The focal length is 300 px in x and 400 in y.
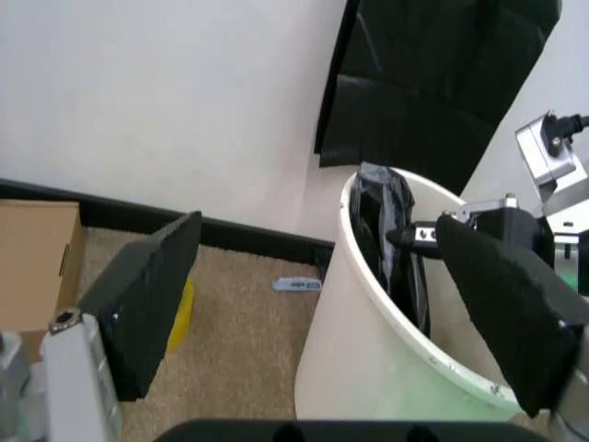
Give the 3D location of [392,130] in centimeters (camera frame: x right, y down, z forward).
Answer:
(16.9, -11.7, 50.4)

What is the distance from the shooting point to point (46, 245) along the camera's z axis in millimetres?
435

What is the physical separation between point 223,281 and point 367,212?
12.92 inches

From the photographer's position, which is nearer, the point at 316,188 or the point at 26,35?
the point at 26,35

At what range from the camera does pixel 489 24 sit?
435 millimetres

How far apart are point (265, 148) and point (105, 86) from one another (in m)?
0.254

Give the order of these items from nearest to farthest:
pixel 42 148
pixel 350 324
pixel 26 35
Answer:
pixel 350 324
pixel 26 35
pixel 42 148

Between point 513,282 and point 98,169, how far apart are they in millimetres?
584

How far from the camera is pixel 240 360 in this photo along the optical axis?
19.04 inches

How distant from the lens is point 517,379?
82mm

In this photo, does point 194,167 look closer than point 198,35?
No

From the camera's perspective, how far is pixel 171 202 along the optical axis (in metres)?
0.555

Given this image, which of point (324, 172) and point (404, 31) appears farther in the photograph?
point (324, 172)

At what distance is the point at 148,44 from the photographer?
42.5cm

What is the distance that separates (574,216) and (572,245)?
0.016m

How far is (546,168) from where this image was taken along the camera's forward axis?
9.11 inches

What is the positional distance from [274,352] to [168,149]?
1.034 ft

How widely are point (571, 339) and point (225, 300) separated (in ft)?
1.696

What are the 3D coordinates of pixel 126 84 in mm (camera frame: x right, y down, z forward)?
(-250, -157, 447)

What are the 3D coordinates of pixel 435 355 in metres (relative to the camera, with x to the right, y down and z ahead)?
(0.114, 0.079, 0.236)

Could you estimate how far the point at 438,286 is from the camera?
425mm

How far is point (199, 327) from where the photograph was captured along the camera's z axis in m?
0.496

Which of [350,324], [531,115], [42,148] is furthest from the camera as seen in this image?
[531,115]
